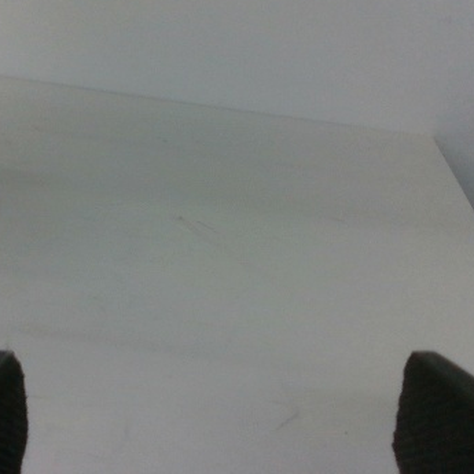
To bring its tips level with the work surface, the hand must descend 14.5 cm.
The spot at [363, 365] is 0.0 cm above the work surface.
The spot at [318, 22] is 9.9 cm above the work surface.
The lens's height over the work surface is 23.5 cm.
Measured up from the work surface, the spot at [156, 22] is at 7.9 cm.
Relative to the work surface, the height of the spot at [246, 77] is 3.8 cm.
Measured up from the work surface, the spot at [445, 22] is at 11.3 cm.
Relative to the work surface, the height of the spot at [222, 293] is 0.0 cm.
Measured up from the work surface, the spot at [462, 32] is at 10.6 cm.
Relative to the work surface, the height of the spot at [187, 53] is 5.4 cm.
